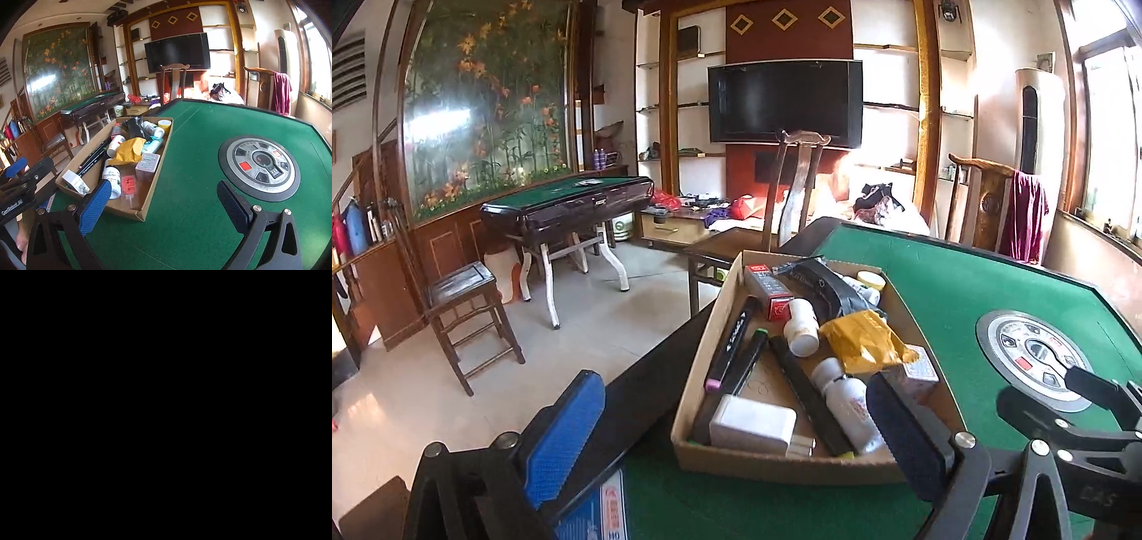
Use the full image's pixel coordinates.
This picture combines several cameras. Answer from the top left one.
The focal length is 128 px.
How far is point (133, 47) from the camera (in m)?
2.180
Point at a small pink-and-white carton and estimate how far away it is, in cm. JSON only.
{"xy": [147, 164], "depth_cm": 21.5}
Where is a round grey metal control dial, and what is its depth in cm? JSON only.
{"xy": [259, 165], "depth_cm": 21.3}
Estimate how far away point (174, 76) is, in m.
1.001
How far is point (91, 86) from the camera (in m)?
2.556
